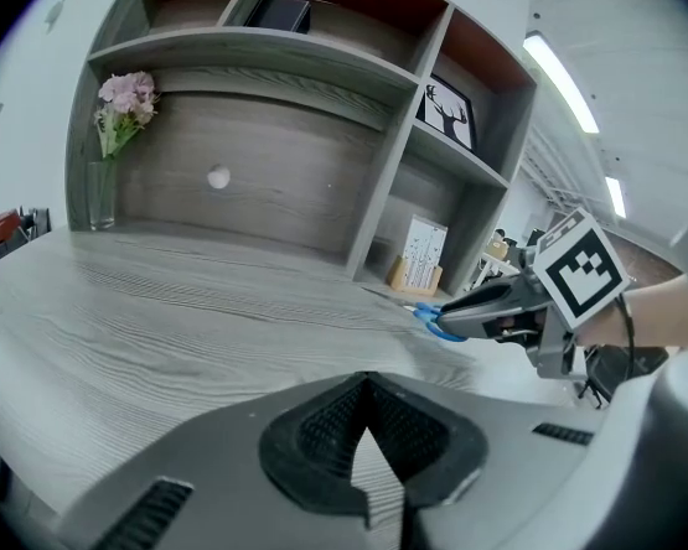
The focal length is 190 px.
<question>Between the surface at (502, 300) and the surface at (501, 247), what's the distance?
[a] 2658 mm
[b] 1813 mm</question>
<answer>[a]</answer>
<question>i need the depth for the surface at (352, 336)
[a] 114 mm
[b] 199 mm
[c] 37 mm
[d] 65 mm</question>
<answer>[b]</answer>
<question>Less than 200 mm from the camera: is that where the surface at (393, 441) is?
[a] Yes
[b] No</question>
<answer>[a]</answer>
<question>delta depth the surface at (331, 119) vs the surface at (311, 332)?
[a] 120 mm
[b] 66 mm
[c] 220 mm
[d] 36 mm</question>
<answer>[a]</answer>
<question>What's the length of the vector from the surface at (352, 336) to the surface at (393, 441)?
[a] 267 mm
[b] 129 mm</question>
<answer>[b]</answer>
